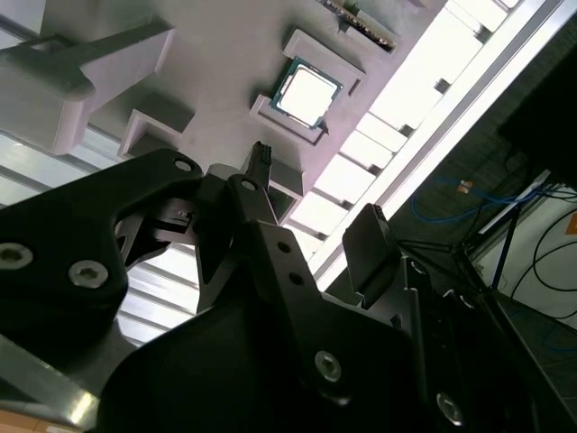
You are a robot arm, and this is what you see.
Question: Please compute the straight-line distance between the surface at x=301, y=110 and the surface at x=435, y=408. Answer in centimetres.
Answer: about 21.4 centimetres

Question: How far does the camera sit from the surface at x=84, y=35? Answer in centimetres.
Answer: about 23.5 centimetres

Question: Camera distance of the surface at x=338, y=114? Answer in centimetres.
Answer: about 26.3 centimetres

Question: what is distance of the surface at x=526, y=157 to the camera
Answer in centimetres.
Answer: about 119.9 centimetres

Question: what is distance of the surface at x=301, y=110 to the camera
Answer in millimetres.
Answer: about 249 millimetres

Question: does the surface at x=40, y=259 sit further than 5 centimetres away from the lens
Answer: yes

